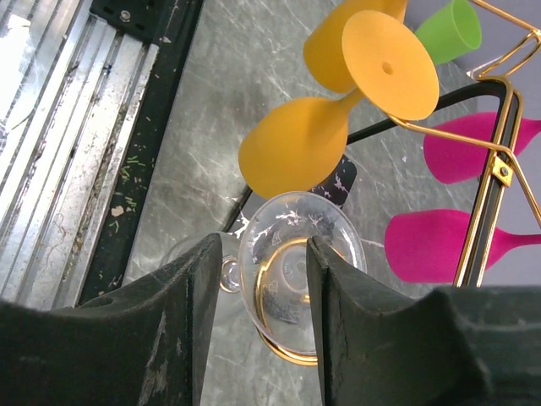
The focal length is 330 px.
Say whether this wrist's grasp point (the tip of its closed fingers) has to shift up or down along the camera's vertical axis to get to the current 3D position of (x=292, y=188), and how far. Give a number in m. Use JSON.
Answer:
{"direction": "up", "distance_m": 0.028}

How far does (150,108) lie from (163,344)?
1.257 feet

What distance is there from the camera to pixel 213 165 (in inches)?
16.74

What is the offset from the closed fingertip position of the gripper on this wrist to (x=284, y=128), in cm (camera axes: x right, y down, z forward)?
(0.9, -7.5, 11.6)

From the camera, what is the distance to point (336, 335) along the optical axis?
80 mm

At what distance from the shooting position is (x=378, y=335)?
4.7cm

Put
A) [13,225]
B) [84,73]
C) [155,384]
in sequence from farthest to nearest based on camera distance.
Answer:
1. [84,73]
2. [13,225]
3. [155,384]

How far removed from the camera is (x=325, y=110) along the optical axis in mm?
256

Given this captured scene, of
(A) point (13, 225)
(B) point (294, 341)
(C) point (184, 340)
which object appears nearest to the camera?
(C) point (184, 340)

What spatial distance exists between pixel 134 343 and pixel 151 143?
14.76 inches

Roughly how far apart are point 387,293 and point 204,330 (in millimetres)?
72

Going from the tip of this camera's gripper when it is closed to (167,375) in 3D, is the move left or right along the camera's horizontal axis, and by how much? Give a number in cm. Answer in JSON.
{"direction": "left", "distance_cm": 2.4}

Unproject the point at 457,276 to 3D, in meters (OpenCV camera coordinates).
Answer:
(0.112, 0.047, 0.204)

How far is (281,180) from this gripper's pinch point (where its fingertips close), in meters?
0.148

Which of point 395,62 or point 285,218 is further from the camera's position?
point 395,62

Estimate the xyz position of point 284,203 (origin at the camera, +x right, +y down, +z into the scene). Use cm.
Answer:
(0.3, 0.1, 15.0)

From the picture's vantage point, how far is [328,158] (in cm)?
27.8

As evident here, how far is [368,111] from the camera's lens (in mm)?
605

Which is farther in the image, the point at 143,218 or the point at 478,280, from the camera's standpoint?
the point at 143,218

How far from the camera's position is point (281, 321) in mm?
139

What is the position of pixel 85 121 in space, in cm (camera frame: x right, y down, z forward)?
(-20.6, -8.5, 35.4)

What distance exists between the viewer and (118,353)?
59mm

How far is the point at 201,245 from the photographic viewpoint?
12.8 cm

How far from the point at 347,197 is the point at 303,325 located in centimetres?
42.0

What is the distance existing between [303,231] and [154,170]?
288 millimetres

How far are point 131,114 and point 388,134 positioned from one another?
1.479ft

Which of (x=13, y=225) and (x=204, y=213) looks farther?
(x=204, y=213)
